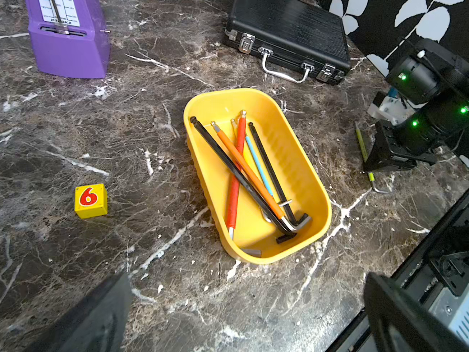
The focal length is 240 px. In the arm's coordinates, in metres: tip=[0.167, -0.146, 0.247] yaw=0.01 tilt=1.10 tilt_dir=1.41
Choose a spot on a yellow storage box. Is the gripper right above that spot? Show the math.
Yellow storage box: at (284, 133)
Spot straight below the gripper: (189, 312)
Error right in the picture ~ 0.111 m
Error up in the picture ~ 0.222 m
Picture right, in the arm's axes = (cos(yaw), sin(yaw)) = (cos(0.01), sin(0.01)) = (1.000, 0.010)
Picture up, in the arm's axes = (-sin(yaw), cos(yaw)) = (-0.010, 1.000)
Move = error right * picture right + error up * picture up = 0.111 * (1.000, 0.010) + 0.222 * (-0.010, 1.000) = (0.109, 0.223) m
Target = tip + move = (0.167, -0.146) + (0.109, 0.223) = (0.276, 0.077) m
Length of the move = sqrt(0.109**2 + 0.223**2) = 0.248 m
Lined up (within 0.02 m)? 0.248 >= 0.02, so no
